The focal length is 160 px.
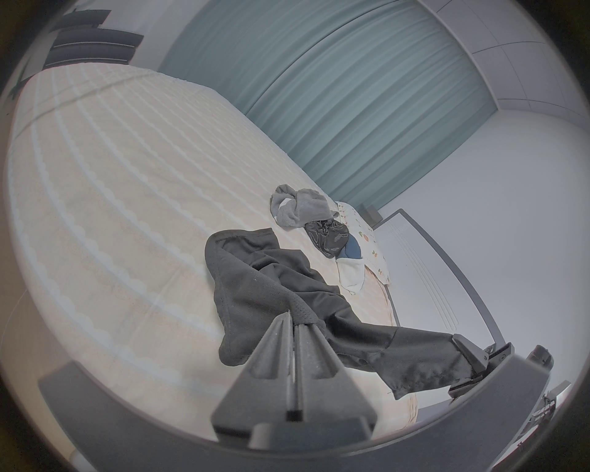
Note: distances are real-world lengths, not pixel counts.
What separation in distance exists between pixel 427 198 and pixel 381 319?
1168 mm

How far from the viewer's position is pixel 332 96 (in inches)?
44.86

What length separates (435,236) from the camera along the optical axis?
86.1cm

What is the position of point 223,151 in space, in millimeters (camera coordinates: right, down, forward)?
(-241, -288, 479)

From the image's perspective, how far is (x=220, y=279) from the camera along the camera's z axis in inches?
7.30

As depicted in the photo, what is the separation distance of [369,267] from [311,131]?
50.72 inches

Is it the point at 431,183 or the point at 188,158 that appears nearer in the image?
the point at 188,158

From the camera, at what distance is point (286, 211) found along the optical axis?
1.496ft

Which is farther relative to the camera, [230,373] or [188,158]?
[188,158]

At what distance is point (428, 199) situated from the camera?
1.117 m

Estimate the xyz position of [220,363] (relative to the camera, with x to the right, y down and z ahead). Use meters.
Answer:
(-0.096, 0.166, 0.160)

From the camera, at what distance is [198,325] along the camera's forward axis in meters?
0.173

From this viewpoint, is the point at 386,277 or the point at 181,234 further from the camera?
the point at 386,277

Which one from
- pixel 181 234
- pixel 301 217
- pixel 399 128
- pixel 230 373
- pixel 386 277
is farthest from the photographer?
pixel 399 128

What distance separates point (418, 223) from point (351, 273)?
970mm

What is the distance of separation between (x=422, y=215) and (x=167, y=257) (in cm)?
152.7

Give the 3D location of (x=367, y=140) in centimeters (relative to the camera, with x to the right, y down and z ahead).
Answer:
(70.2, -90.6, 130.3)

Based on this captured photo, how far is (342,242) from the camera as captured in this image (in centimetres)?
59.5

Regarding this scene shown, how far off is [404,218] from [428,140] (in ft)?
3.048

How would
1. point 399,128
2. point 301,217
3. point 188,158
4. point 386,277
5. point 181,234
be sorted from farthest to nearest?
point 399,128 → point 386,277 → point 301,217 → point 188,158 → point 181,234

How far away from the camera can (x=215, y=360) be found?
15.7 centimetres

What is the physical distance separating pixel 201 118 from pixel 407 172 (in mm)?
1833

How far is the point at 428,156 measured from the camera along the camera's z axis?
1.261m
